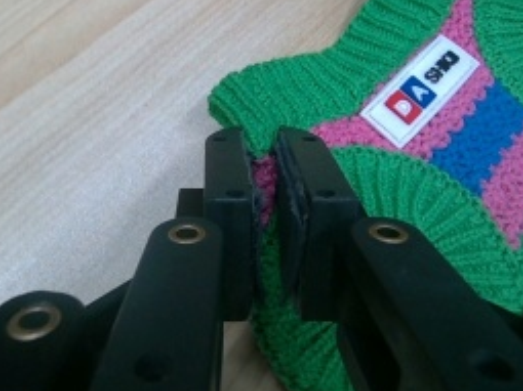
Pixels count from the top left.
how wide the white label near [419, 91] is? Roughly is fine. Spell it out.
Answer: Fourteen millimetres
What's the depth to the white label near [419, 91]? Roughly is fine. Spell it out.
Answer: One hundred twelve millimetres
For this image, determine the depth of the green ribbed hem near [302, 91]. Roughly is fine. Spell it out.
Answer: One hundred eleven millimetres
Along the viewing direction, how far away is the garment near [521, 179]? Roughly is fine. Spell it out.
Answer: One hundred four millimetres
